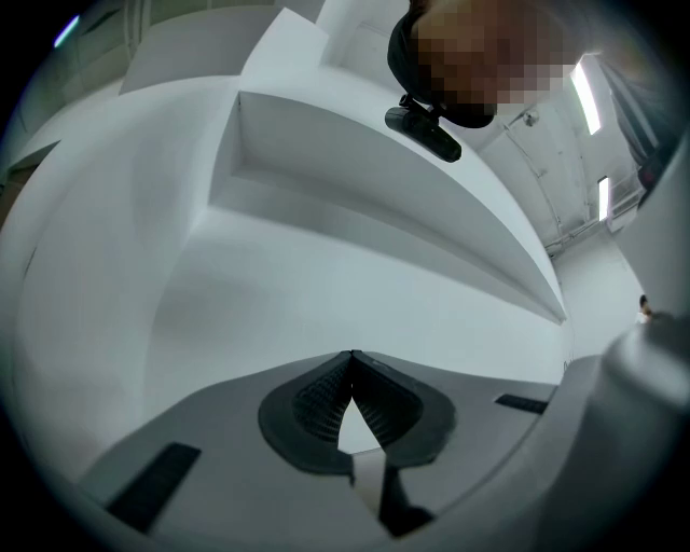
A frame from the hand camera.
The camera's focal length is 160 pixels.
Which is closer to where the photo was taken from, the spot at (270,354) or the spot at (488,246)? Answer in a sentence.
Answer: From the camera's viewpoint, the closer of the spot at (270,354) and the spot at (488,246) is the spot at (270,354).
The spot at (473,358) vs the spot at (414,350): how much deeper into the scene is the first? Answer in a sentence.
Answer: Along the optical axis, the spot at (473,358) lies beyond the spot at (414,350) by 6.1cm.
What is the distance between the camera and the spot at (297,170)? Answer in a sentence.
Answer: From the viewpoint of this photo, the spot at (297,170) is 31.9cm away.
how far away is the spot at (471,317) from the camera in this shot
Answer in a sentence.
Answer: The depth at the spot at (471,317) is 39.7cm.
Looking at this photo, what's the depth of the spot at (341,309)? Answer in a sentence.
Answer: Seen from the camera, the spot at (341,309) lies at a depth of 26.6cm.
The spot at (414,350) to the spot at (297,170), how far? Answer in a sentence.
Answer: Between the spot at (414,350) and the spot at (297,170), the distance is 45.6cm.
